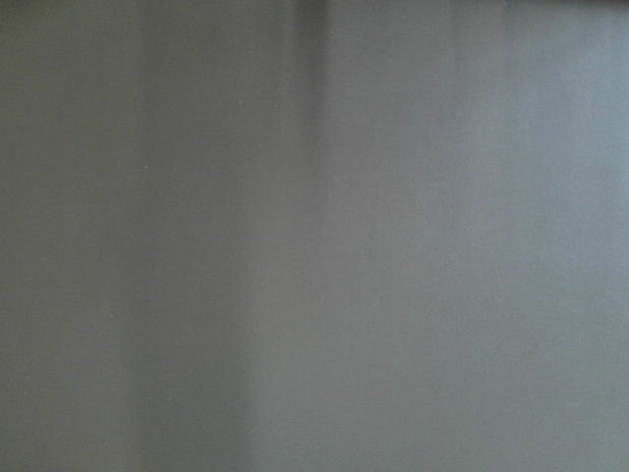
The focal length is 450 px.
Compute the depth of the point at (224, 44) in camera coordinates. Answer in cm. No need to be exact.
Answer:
34 centimetres.
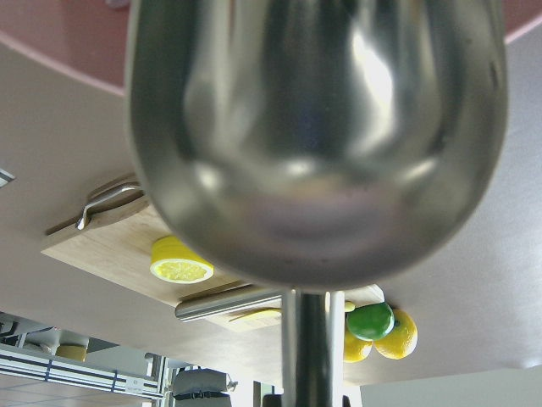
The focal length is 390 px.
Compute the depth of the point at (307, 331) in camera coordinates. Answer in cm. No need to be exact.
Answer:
10 centimetres.
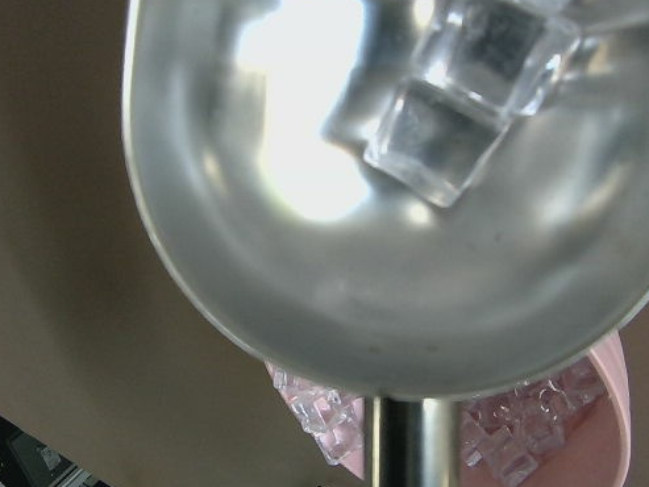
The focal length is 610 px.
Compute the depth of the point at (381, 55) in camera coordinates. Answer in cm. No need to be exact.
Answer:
14 centimetres.
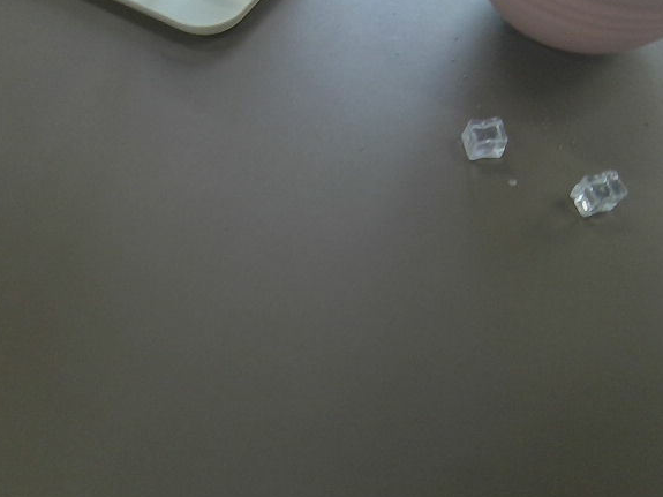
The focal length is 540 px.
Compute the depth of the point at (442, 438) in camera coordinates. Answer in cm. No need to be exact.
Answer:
27 centimetres.
